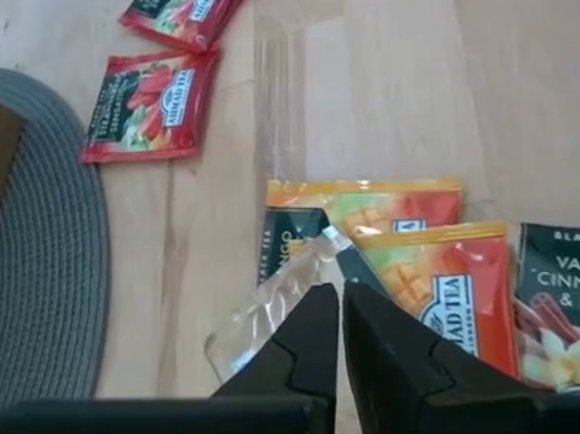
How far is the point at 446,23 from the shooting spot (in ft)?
0.613

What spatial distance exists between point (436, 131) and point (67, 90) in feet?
0.719

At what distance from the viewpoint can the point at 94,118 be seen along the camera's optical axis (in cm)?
25.5

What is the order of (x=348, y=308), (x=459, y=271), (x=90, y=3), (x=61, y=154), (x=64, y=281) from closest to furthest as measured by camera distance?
(x=348, y=308) → (x=459, y=271) → (x=64, y=281) → (x=61, y=154) → (x=90, y=3)

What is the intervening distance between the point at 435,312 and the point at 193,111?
145 millimetres

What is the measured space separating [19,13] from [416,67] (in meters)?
0.296

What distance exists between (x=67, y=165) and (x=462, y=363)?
0.244 metres

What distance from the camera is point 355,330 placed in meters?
0.091

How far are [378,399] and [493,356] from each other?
0.237 ft

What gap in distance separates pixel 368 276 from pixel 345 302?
0.057 m

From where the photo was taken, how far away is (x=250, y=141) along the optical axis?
209 mm

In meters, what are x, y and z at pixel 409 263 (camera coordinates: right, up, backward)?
(0.039, -0.015, -0.150)

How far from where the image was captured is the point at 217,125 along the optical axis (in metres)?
0.219

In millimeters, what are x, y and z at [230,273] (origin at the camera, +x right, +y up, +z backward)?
(-25, -24, -192)

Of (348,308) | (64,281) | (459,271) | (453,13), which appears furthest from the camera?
(64,281)

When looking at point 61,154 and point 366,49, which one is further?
point 61,154

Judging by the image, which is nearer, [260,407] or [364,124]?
[260,407]

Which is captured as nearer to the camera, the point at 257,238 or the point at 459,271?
the point at 459,271

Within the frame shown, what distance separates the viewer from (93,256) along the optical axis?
22.5 centimetres

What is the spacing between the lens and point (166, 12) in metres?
0.254

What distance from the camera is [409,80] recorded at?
0.608 feet

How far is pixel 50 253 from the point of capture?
0.238 meters

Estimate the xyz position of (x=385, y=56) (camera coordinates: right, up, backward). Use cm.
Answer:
(4.0, 6.8, -19.3)
